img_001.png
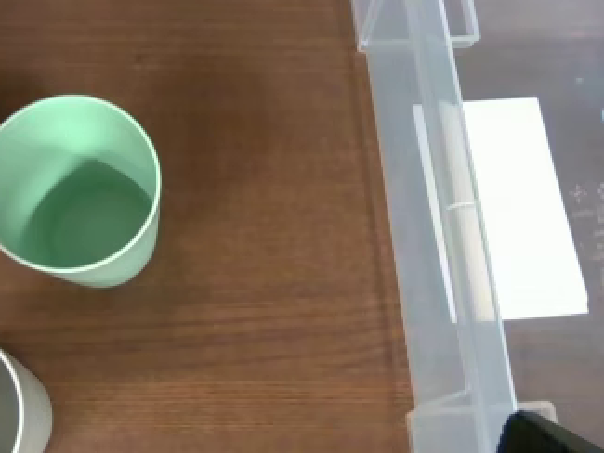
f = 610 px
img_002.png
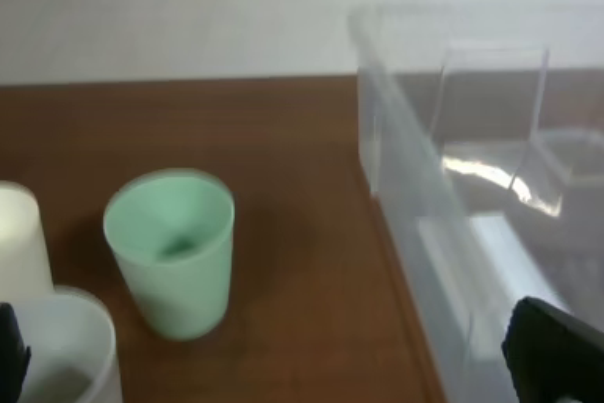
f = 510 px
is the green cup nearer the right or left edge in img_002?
Left.
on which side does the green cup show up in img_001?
Left.
